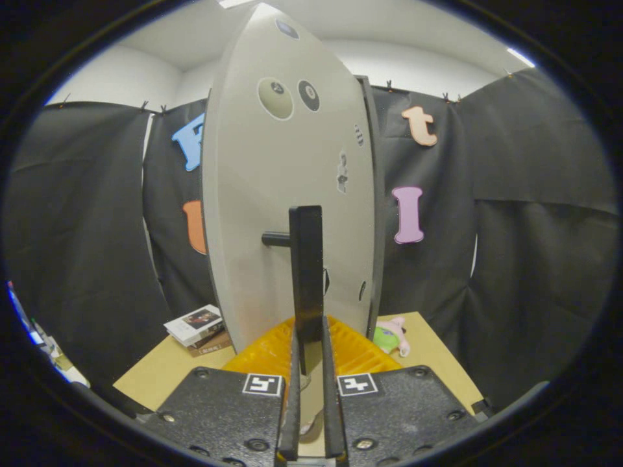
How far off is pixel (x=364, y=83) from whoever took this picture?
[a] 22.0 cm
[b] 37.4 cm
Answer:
[b]
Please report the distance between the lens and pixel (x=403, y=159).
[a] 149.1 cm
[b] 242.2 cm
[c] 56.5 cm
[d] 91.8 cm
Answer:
[d]
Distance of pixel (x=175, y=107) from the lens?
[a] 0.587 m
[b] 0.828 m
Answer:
[b]
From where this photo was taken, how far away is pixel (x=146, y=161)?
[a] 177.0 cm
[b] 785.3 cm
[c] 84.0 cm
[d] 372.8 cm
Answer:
[c]
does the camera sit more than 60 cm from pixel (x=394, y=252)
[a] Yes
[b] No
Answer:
[a]
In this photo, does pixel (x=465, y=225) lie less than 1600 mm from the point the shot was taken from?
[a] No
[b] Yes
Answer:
[b]
